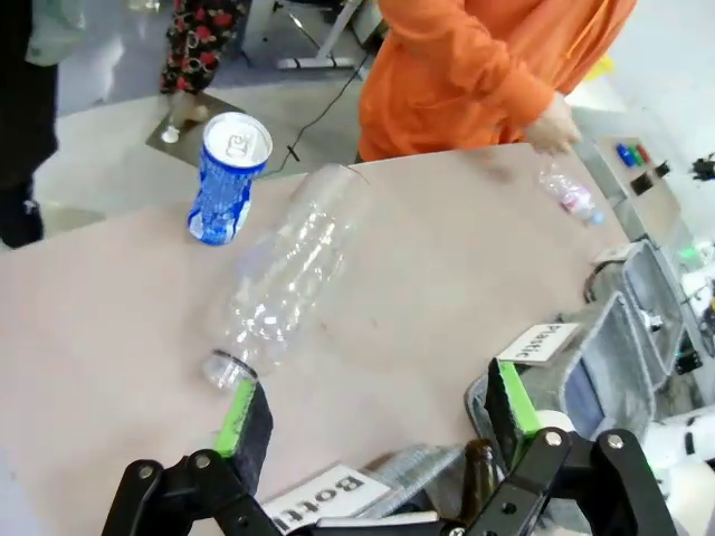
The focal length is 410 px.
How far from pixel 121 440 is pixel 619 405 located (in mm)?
668

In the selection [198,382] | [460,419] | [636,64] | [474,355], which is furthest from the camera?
[636,64]

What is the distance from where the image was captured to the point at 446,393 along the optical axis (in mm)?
424

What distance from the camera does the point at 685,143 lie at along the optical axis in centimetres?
226.8

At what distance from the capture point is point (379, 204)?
495mm

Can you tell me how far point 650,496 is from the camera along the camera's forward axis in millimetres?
63

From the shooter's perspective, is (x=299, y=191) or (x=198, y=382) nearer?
(x=198, y=382)

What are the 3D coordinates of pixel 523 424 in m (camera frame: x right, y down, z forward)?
(0.046, 0.042, 0.101)

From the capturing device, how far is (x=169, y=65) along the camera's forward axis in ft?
3.888

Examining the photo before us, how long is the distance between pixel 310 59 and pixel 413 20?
1.623m

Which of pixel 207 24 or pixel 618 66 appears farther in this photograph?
pixel 618 66

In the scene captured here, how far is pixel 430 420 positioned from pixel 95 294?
0.345 meters

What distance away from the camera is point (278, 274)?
12.37 inches

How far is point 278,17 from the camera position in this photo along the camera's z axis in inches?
70.85

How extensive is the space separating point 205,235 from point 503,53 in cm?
46.1

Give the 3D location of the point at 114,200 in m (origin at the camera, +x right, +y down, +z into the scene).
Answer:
(-0.813, -0.248, 1.169)

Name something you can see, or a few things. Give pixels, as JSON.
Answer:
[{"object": "clear plastic bottle", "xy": [286, 279]}]

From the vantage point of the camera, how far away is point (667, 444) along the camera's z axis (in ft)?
2.238
